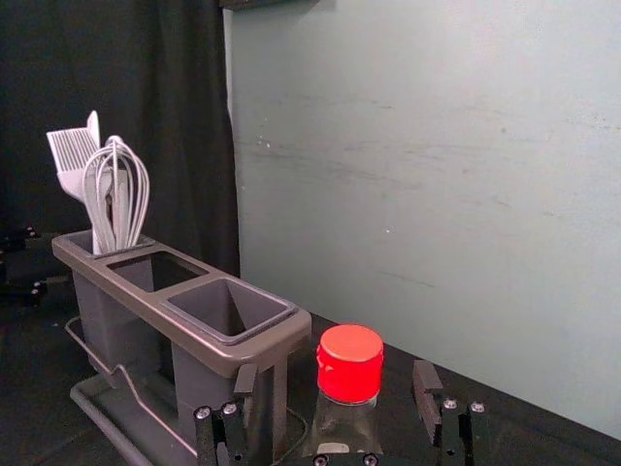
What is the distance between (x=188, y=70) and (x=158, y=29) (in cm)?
9.7

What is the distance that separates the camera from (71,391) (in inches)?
13.68

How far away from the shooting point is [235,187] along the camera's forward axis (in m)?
0.97

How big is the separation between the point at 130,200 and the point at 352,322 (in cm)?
66.3

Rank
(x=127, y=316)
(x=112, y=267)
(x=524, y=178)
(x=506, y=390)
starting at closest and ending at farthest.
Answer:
(x=112, y=267) → (x=127, y=316) → (x=524, y=178) → (x=506, y=390)

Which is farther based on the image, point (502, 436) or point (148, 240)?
point (502, 436)

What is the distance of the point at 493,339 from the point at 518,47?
0.49 meters

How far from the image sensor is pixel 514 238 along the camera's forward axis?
0.63 m

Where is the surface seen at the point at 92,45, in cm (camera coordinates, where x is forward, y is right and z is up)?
(74.4, -42.7, 37.1)

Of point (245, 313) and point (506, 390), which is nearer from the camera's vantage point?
point (245, 313)

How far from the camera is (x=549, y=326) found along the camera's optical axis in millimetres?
632

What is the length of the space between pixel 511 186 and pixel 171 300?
0.58 m

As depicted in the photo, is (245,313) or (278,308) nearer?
(278,308)

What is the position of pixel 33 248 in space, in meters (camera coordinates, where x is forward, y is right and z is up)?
(0.431, -0.314, -0.016)

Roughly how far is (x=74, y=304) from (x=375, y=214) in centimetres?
54.1

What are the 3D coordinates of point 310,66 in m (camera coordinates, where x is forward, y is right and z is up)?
(0.776, 0.002, 0.341)

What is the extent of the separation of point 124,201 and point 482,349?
67.0 cm

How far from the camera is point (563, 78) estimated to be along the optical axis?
1.775 feet

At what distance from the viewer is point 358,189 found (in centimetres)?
78.4

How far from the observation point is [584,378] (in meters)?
0.62

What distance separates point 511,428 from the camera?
35.1cm

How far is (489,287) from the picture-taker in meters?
0.68

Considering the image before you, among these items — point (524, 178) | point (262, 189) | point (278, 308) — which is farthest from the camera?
point (262, 189)
